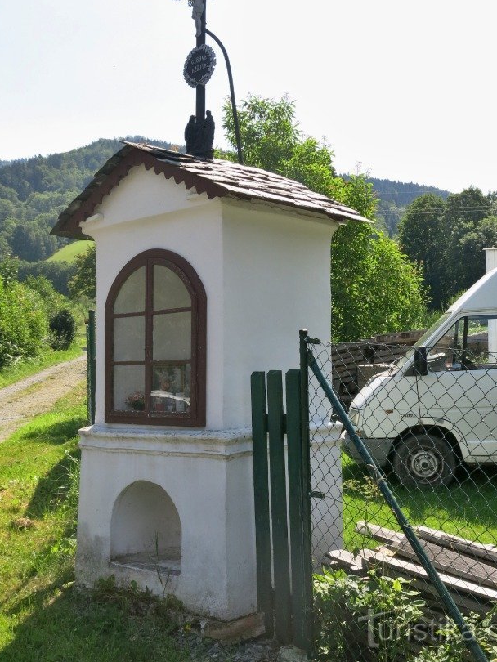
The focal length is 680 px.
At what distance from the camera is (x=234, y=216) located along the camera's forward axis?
15.8 ft

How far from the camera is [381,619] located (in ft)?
12.0

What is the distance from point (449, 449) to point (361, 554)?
420 centimetres

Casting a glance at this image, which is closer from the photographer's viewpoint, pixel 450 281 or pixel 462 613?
pixel 462 613

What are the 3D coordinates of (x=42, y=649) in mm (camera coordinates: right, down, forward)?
(-1343, 2072, 4490)

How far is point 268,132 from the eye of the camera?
1657 cm

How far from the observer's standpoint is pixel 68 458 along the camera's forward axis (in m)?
9.90

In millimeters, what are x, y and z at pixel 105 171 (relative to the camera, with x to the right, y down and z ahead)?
(-1147, -1279, 5453)

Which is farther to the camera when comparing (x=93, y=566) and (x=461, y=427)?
(x=461, y=427)

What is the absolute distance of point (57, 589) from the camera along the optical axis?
18.1 feet

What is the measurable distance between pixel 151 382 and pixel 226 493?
45.0 inches

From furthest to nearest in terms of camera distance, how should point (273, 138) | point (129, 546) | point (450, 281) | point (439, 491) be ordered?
point (450, 281) → point (273, 138) → point (439, 491) → point (129, 546)

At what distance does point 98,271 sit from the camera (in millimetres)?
5689

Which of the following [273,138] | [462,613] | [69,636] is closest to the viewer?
[462,613]

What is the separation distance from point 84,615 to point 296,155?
11.7 meters

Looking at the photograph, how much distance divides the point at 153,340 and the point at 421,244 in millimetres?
53325

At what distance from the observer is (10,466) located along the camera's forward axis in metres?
10.3

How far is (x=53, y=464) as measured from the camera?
9.89m

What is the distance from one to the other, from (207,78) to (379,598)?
4287mm

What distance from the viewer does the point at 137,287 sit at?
5433mm

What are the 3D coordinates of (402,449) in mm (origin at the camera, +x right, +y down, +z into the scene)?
(1886, 1443, 8311)

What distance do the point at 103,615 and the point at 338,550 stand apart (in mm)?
1726

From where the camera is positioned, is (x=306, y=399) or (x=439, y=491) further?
(x=439, y=491)
